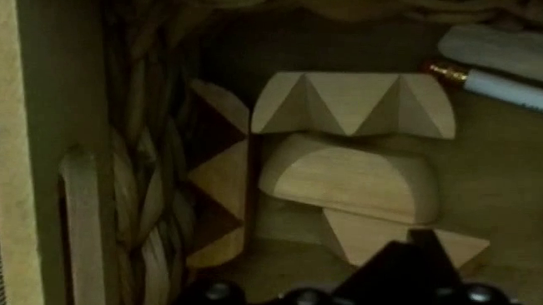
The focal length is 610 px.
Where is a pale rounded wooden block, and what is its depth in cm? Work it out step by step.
Location: (363, 182)
Opposite edges: (266, 162), (438, 195)
Span in the image = √((438 - 266)² + (195 - 162)²) = 175 px
Real span ≈ 6.7 cm
Depth = focal length × real span / span in the image = 610 × 6.7 / 175 = 23.4 cm
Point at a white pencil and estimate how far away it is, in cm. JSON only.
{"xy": [485, 84], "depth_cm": 21.9}
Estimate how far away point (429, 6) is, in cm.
19.8
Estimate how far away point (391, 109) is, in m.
0.226
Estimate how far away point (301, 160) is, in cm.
23.1
